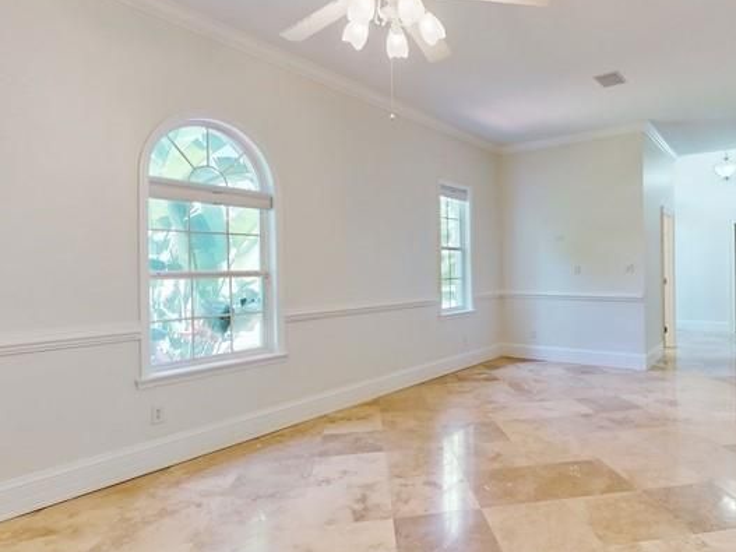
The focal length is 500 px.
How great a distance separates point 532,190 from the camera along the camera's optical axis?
620 centimetres

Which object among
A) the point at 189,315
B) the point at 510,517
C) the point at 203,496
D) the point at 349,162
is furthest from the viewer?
the point at 349,162

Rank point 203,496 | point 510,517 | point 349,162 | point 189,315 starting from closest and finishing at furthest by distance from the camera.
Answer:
1. point 510,517
2. point 203,496
3. point 189,315
4. point 349,162

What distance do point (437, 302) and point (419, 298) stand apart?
347 millimetres

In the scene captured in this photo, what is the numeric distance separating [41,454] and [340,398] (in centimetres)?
207

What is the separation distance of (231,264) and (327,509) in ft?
6.29

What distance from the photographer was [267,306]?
158 inches

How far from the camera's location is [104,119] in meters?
3.16

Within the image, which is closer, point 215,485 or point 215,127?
point 215,485

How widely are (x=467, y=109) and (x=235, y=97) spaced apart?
2404 millimetres

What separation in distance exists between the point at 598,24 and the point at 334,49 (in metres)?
1.92

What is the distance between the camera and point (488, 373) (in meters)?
5.53

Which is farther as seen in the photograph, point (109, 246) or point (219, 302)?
point (219, 302)

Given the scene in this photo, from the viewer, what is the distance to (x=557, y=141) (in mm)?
5910

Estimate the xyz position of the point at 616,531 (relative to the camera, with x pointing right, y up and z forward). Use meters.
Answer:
(1.15, -1.17, 2.10)

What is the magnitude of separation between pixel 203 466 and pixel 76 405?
2.60 feet

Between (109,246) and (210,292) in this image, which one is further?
(210,292)

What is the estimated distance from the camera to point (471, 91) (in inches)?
177

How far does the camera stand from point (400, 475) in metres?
2.95

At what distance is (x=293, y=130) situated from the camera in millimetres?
4081

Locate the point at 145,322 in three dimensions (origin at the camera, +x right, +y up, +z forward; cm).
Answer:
(-128, -28, 331)

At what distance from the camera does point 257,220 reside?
3949mm

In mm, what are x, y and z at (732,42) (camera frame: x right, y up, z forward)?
(2647, 1700, 3140)
